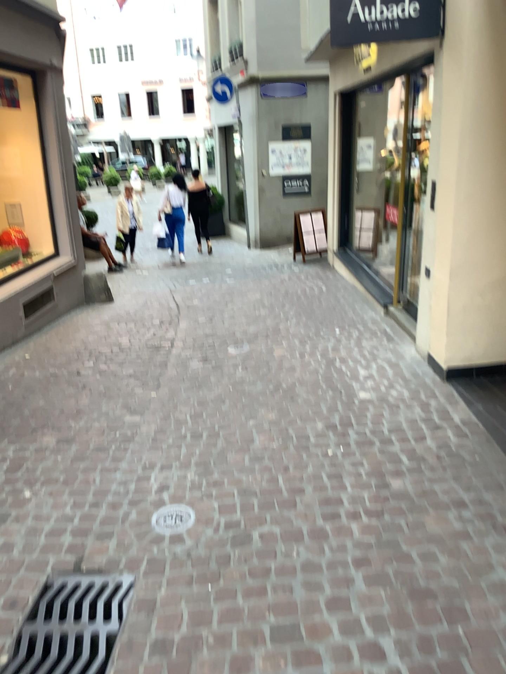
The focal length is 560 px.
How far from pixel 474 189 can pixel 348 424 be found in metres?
1.70

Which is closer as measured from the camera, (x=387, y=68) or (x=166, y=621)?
(x=166, y=621)

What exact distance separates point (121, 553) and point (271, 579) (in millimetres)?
666

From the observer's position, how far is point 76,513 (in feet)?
8.70

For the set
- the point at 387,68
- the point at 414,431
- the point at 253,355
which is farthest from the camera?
the point at 253,355

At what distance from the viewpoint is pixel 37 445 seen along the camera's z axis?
3340 mm

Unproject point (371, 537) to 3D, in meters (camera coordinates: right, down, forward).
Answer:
(0.51, 0.88, 2.37)

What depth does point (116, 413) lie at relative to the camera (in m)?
3.78

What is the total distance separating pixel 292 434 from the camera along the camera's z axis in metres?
3.34

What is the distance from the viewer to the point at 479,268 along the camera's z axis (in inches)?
146

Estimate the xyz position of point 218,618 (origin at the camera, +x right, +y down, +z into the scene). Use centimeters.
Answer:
(-12, 103, 198)

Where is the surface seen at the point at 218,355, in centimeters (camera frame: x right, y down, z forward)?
(-29, 23, 492)

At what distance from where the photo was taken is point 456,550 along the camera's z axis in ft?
7.38

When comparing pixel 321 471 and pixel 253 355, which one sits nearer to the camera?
pixel 321 471

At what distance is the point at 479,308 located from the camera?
3.80 m

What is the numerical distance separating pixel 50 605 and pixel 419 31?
3912 millimetres

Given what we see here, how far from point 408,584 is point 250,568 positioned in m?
0.61

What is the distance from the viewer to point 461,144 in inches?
138

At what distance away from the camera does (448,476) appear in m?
2.80

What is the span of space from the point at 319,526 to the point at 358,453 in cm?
71

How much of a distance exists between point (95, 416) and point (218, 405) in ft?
2.73

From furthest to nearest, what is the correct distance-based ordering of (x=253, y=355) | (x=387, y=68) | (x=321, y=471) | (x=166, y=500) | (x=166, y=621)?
(x=253, y=355), (x=387, y=68), (x=321, y=471), (x=166, y=500), (x=166, y=621)

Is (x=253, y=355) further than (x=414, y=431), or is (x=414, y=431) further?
(x=253, y=355)
